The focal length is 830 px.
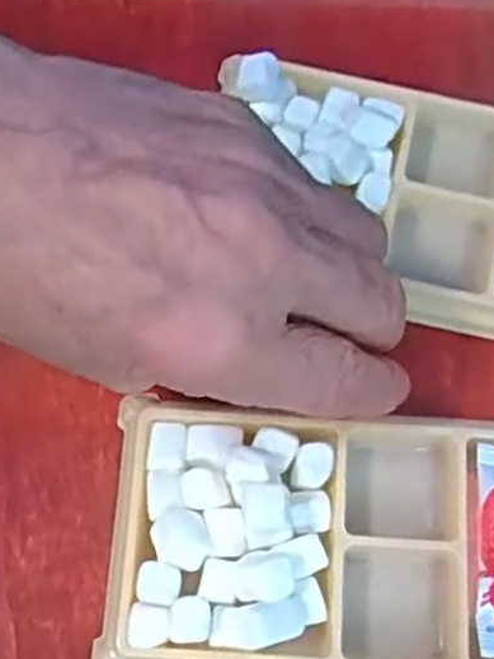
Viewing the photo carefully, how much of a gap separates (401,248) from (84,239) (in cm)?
12.5

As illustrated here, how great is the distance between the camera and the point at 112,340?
0.178 m

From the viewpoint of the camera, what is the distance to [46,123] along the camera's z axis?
0.180 meters

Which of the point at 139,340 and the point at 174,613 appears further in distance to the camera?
the point at 174,613

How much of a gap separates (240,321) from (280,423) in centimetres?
6.7

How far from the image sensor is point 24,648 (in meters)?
0.218

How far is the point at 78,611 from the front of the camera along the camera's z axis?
8.78 inches

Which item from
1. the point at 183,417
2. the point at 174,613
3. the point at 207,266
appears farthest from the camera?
the point at 183,417

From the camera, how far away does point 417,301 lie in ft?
0.815

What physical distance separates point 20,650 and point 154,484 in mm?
58

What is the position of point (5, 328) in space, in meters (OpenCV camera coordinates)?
(-0.055, 0.000, 0.189)

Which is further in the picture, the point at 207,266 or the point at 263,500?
the point at 263,500

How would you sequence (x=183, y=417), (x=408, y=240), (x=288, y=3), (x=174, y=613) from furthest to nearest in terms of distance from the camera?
(x=288, y=3)
(x=408, y=240)
(x=183, y=417)
(x=174, y=613)

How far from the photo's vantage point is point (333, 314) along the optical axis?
193mm

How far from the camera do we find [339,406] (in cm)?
19.9

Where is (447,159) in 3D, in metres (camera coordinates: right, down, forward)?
(0.067, -0.056, 0.284)

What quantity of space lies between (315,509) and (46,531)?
7.7 centimetres

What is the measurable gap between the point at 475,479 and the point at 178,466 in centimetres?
8.4

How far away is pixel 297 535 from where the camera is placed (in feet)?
0.726

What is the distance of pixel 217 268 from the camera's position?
0.170 metres

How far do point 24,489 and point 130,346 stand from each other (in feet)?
0.272

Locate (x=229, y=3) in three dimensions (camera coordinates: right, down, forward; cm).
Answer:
(-0.6, -11.3, 30.6)

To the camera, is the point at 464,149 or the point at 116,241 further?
the point at 464,149
